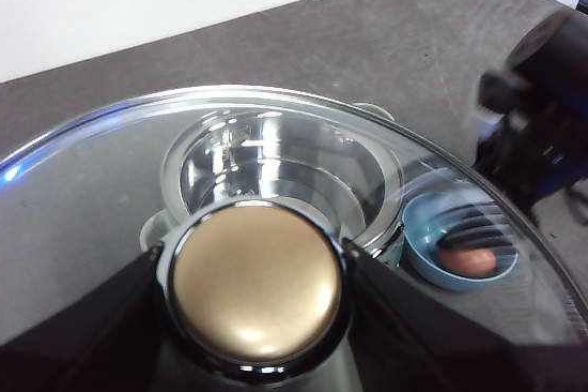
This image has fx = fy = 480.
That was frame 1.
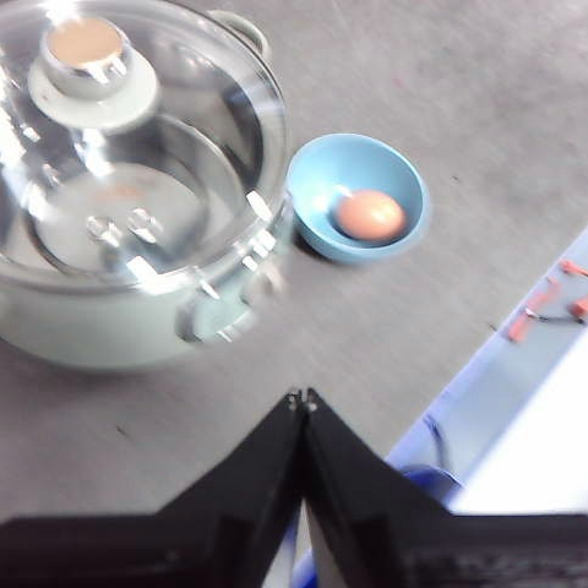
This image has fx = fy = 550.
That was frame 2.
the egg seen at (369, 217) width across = 6.2 cm
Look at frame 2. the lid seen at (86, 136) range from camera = 32.8 cm
